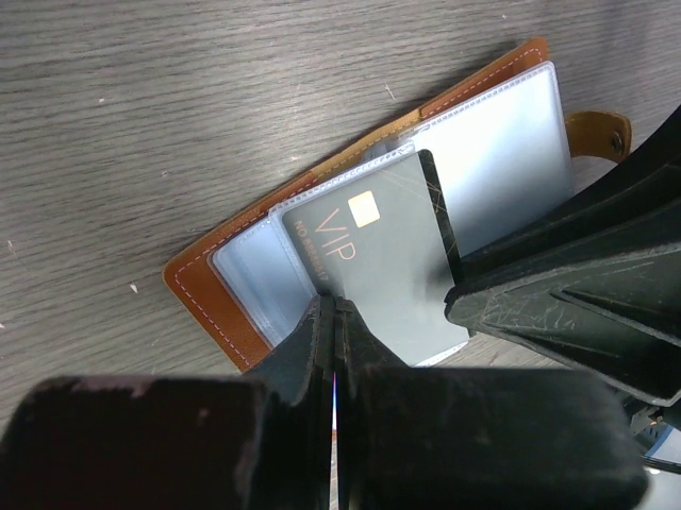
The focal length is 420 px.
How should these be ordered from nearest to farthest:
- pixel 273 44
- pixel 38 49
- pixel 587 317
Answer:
pixel 38 49 → pixel 273 44 → pixel 587 317

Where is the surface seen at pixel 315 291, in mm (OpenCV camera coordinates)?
(-9, 12, 145)

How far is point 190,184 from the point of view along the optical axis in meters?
0.123

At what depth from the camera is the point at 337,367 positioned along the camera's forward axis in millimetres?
86

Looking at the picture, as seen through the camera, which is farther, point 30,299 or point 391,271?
point 391,271

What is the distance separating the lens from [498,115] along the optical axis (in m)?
0.144

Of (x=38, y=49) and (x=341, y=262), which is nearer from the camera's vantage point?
(x=38, y=49)

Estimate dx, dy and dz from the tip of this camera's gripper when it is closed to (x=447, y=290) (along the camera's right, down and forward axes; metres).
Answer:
(0.044, -0.005, 0.011)

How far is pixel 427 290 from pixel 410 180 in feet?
0.144

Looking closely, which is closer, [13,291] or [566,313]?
[13,291]

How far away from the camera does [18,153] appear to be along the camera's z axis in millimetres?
102

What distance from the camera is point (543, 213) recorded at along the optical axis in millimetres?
166

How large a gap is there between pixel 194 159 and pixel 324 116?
0.043 metres

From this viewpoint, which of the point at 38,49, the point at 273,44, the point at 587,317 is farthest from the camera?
the point at 587,317

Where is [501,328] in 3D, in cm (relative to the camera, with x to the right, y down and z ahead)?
(5.7, 2.5, 14.8)

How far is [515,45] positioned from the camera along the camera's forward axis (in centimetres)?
16.0

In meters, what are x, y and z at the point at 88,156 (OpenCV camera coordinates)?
(-0.067, -0.027, 0.109)

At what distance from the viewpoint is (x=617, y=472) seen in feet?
0.095

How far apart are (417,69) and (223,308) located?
0.105 meters

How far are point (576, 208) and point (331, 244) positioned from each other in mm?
88

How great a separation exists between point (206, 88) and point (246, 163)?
24mm

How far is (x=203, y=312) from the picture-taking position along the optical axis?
0.440ft

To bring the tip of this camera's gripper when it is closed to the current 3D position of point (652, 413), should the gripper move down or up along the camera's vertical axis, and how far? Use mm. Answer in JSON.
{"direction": "down", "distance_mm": 106}

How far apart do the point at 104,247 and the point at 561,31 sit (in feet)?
0.614

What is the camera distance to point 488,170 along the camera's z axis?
152mm

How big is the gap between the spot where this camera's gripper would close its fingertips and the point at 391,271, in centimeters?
2.5

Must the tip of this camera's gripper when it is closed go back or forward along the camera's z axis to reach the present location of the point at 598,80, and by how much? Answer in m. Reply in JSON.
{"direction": "forward", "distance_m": 0.038}
